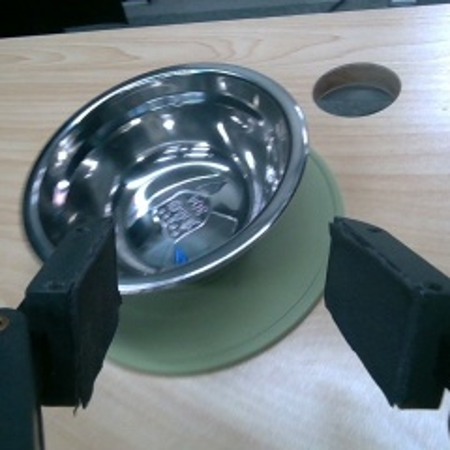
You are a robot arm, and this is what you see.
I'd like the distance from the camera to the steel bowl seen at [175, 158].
24.1 cm
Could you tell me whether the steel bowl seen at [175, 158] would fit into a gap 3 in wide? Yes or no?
No
